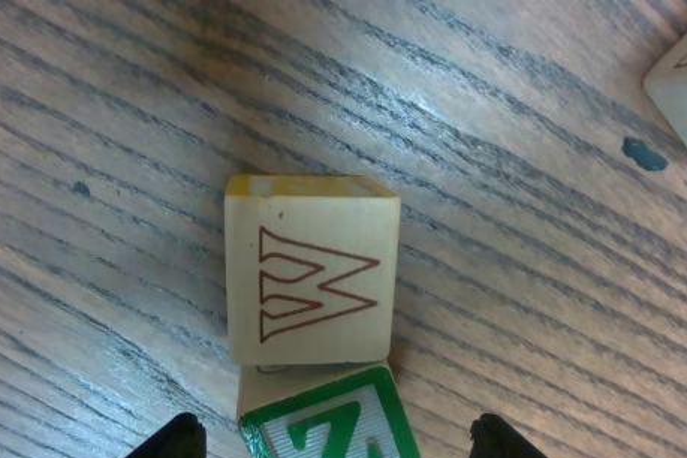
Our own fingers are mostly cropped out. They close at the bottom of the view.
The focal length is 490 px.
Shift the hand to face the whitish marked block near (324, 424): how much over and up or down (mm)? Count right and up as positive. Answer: (0, 6)
